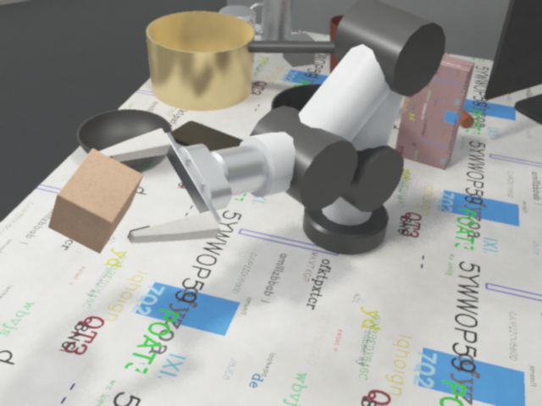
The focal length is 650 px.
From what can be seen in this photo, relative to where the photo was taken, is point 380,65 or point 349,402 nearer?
point 349,402

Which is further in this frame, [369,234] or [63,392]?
[369,234]

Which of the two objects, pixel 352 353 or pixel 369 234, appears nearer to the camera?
pixel 352 353

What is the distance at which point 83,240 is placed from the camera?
60.9 centimetres

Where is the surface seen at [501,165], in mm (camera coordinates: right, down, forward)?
(388, -63, 1096)

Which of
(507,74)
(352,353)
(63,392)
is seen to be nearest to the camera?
(63,392)

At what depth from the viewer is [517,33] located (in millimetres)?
1015

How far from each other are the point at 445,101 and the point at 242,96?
39.2 centimetres

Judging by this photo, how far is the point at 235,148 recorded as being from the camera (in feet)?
2.325

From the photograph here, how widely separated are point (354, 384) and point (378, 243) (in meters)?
0.240

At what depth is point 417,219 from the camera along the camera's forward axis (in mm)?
963

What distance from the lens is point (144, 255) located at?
2.854ft

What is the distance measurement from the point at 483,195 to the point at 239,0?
92.8cm

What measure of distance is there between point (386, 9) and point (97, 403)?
1.794ft

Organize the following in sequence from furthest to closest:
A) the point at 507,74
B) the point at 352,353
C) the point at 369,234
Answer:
the point at 507,74 → the point at 369,234 → the point at 352,353

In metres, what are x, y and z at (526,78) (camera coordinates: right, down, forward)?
(0.427, -0.209, 1.092)

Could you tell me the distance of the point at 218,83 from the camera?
3.837 ft

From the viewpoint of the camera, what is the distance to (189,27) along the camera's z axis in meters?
1.296

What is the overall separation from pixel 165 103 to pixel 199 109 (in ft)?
0.224

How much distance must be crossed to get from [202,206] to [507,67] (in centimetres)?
63.0

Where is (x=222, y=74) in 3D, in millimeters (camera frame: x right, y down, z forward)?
(-87, -230, 1162)

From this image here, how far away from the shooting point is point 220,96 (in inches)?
46.79

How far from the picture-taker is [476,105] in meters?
1.269
